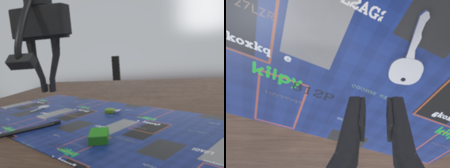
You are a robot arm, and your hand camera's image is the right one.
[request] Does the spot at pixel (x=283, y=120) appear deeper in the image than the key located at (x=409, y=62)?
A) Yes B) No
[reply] A
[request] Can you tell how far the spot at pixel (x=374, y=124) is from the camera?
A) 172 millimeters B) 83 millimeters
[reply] A
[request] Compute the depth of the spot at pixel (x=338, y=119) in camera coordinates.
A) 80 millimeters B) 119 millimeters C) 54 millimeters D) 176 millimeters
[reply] D
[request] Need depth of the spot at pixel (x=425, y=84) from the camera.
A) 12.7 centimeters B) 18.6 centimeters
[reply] A
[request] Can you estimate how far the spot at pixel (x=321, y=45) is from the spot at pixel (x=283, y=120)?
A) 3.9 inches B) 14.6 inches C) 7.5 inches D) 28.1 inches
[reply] A
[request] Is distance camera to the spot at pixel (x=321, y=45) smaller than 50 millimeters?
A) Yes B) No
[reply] B
